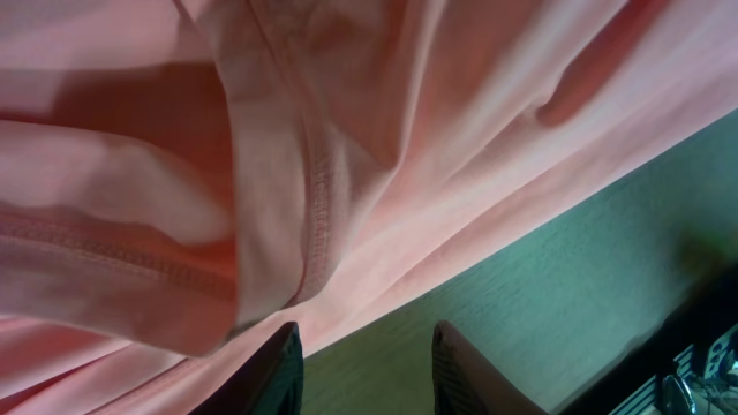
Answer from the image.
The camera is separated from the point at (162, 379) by 138 mm.
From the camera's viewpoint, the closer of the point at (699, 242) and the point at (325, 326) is the point at (325, 326).
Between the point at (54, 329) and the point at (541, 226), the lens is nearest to the point at (54, 329).
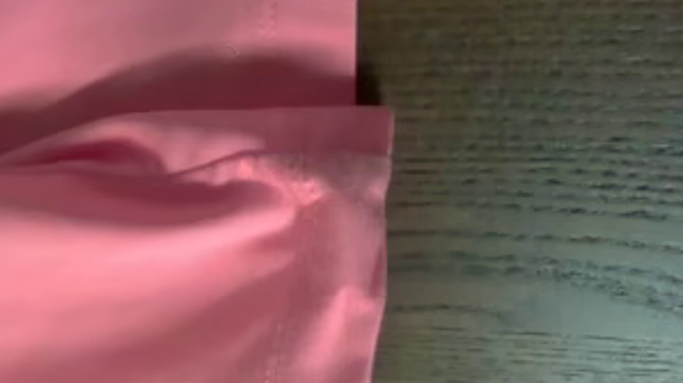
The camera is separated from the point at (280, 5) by 139 mm.
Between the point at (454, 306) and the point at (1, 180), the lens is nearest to the point at (1, 180).
